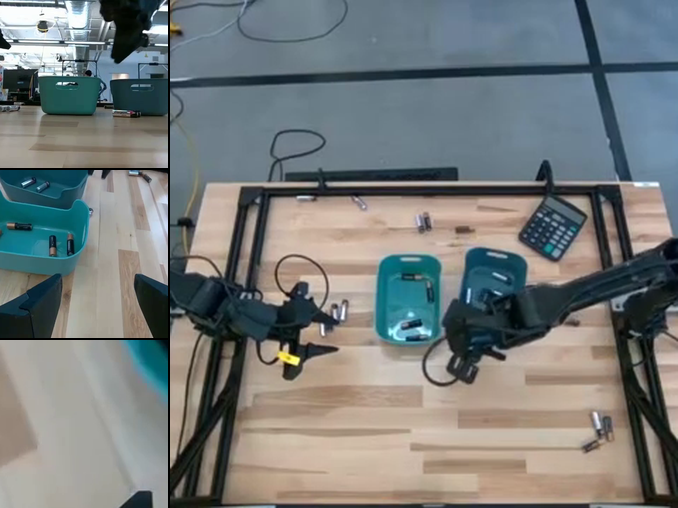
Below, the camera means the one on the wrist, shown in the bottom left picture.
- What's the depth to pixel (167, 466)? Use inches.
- ~8.6 in
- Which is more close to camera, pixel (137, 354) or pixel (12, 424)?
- pixel (137, 354)
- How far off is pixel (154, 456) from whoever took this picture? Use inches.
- ~8.7 in
